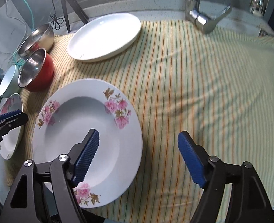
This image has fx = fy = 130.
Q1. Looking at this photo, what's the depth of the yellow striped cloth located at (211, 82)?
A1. Approximately 0.19 metres.

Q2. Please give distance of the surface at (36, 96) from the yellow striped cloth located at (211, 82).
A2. Approximately 0.38 metres.

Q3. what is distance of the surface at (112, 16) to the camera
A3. Approximately 0.28 metres.

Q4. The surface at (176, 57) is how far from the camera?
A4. Approximately 0.22 metres.

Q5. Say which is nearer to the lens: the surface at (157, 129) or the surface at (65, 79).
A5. The surface at (157, 129).

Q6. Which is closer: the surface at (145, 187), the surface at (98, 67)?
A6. The surface at (145, 187).

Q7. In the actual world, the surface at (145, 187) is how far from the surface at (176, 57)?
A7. Approximately 0.22 metres.

